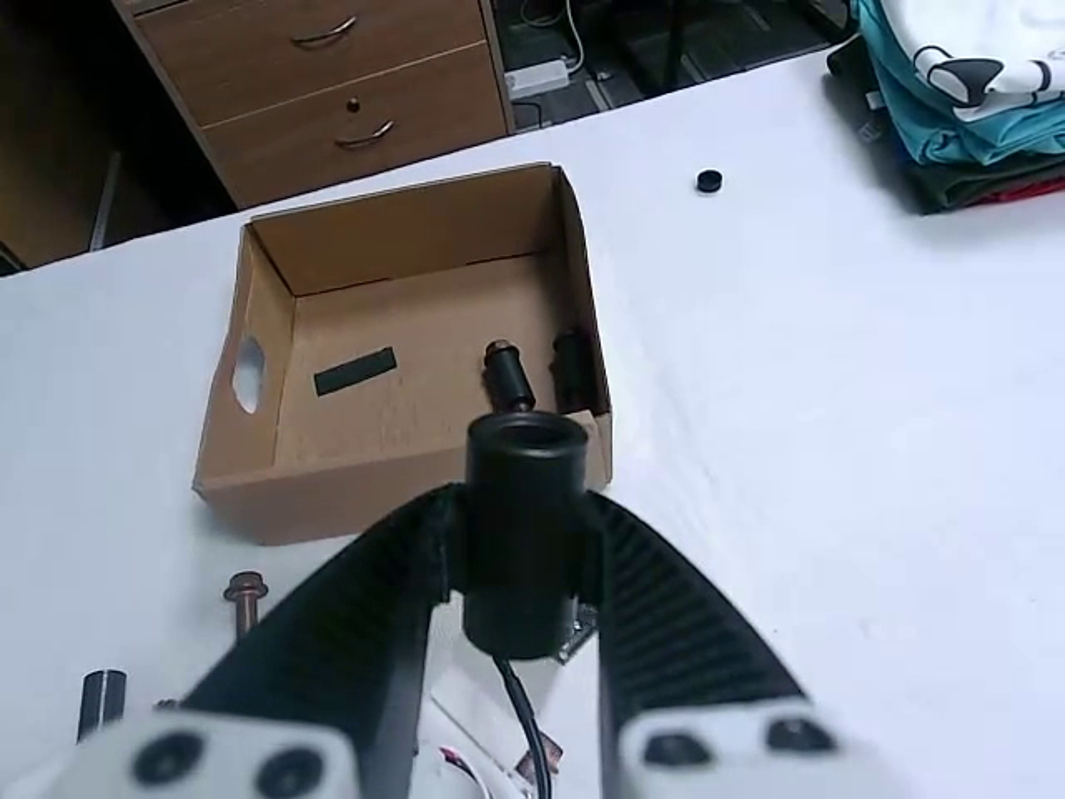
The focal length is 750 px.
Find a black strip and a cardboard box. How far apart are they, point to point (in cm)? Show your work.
Black strip: at (345, 375), depth: about 45.6 cm
Cardboard box: at (438, 270), depth: about 50.0 cm
Gap across the image: about 8.7 cm
Depth gap = 50.0 - 45.6 = 4.4 cm
Distance = sqrt(gap across the image^2 + depth gap^2) = sqrt(8.7^2 + 4.4^2) = 9.7 cm
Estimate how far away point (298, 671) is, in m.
0.087
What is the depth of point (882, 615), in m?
0.331
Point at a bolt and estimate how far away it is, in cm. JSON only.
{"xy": [245, 590], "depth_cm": 36.4}
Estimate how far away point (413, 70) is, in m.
1.461
